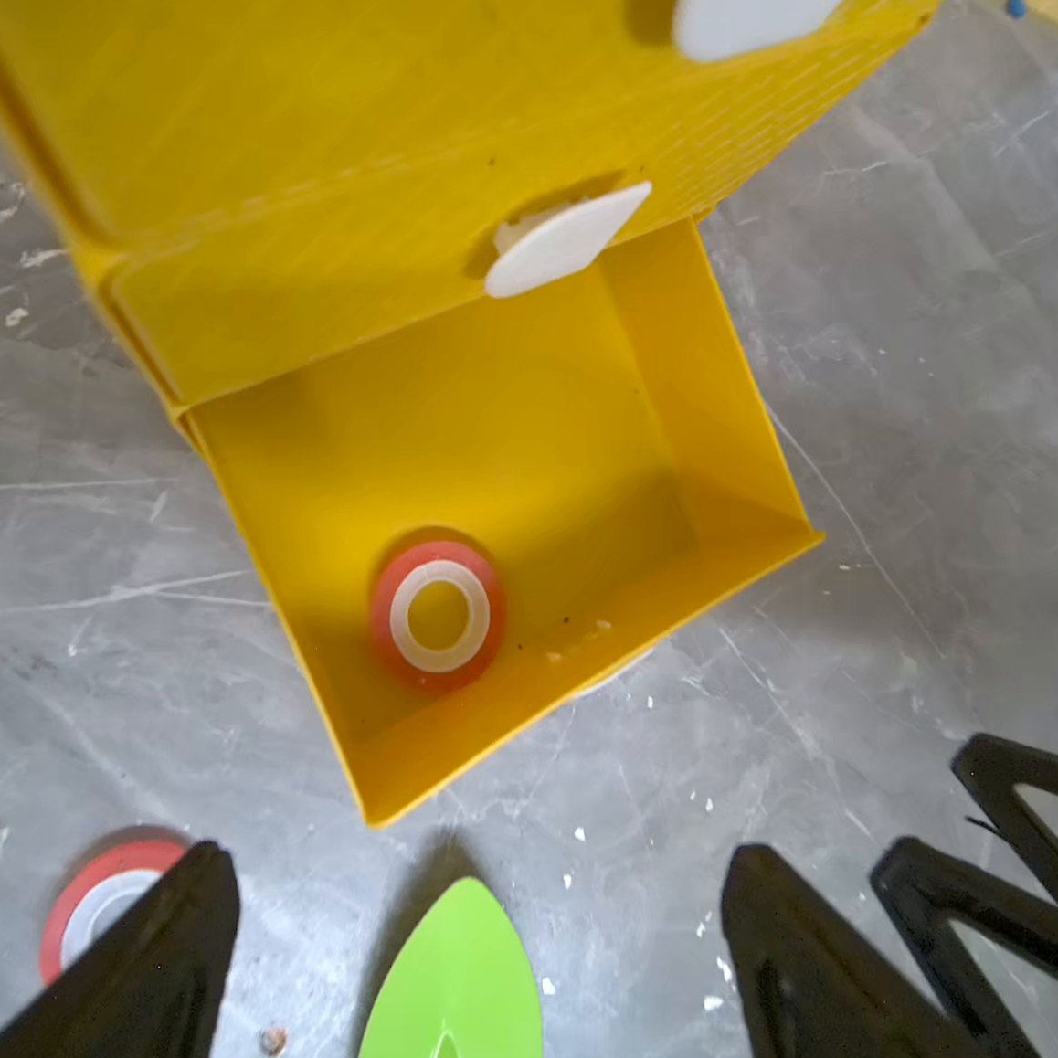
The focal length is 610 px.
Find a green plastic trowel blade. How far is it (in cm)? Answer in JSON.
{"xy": [451, 1037], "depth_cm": 23.3}
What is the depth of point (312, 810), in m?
0.229
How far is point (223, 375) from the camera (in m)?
0.145
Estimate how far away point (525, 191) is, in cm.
12.5
